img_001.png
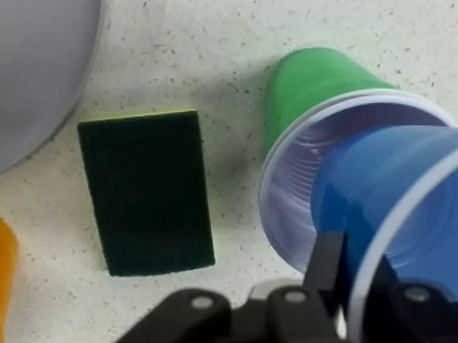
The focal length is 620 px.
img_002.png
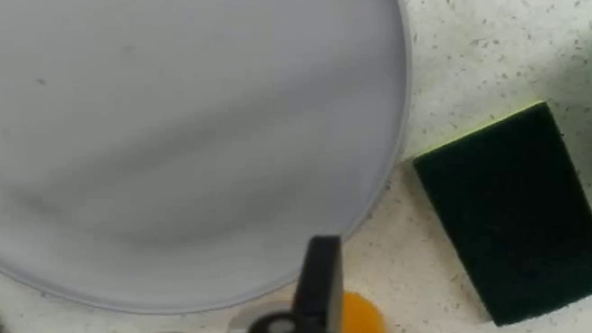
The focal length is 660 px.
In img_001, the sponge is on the left.
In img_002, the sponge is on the right.
